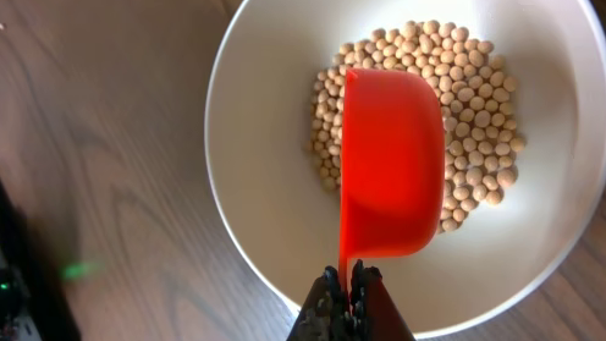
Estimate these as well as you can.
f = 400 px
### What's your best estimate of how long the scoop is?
about 4.9 cm

